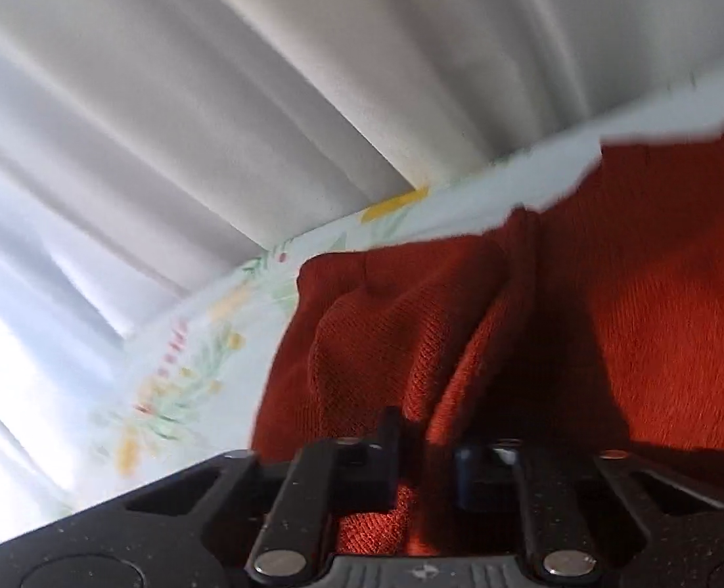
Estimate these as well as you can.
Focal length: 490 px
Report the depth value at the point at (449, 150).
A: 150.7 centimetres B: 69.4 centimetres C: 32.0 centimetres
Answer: C
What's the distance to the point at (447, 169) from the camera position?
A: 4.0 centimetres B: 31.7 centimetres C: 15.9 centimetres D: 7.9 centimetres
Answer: B
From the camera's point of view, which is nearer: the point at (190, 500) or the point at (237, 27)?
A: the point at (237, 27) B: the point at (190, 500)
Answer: B
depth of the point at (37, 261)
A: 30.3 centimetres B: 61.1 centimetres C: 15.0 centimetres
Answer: B
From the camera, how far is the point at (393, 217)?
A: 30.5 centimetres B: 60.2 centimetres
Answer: A
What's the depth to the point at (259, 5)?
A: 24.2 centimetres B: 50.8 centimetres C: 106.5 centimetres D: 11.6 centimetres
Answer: A
